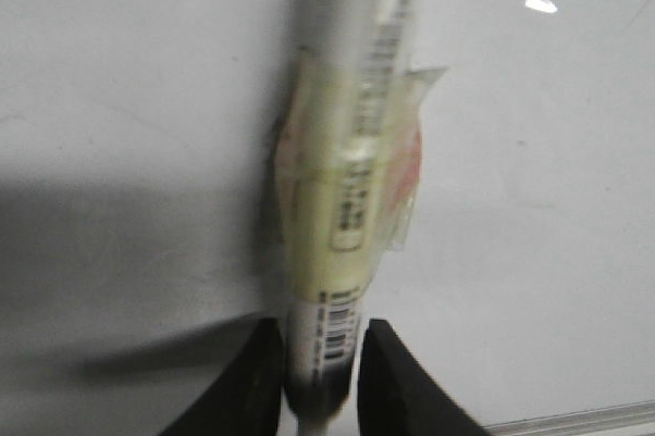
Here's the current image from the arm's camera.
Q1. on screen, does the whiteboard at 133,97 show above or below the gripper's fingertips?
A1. above

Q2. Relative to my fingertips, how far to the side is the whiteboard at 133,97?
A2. left: 34 mm

